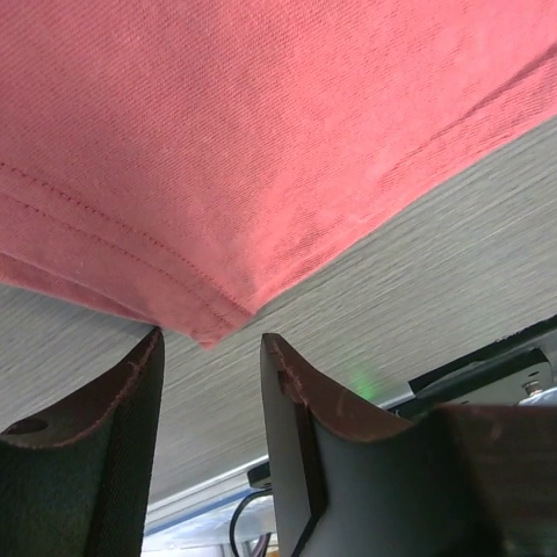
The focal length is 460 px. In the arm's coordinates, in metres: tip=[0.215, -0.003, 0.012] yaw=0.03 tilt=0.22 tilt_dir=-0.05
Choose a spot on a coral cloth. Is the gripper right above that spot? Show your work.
Coral cloth: at (137, 159)
Spot straight below the gripper: (212, 327)
Gap right in the picture ≈ -0.016 m
Gap up in the picture ≈ 0.071 m
Picture right, in the arm's axes = (cos(yaw), sin(yaw)) = (cos(0.03), sin(0.03)) = (1.000, 0.030)
Picture up, in the arm's axes = (-sin(yaw), cos(yaw)) = (-0.030, 1.000)
Move = gap right * picture right + gap up * picture up = -0.016 * (1.000, 0.030) + 0.071 * (-0.030, 1.000) = (-0.018, 0.071) m
New position = tip + move = (0.215, -0.003) + (-0.018, 0.071) = (0.197, 0.068) m
Length of the move = sqrt((-0.018)^2 + 0.071^2) = 0.073 m
Lined up (within 0.02 m)? 0.073 >= 0.02, so no
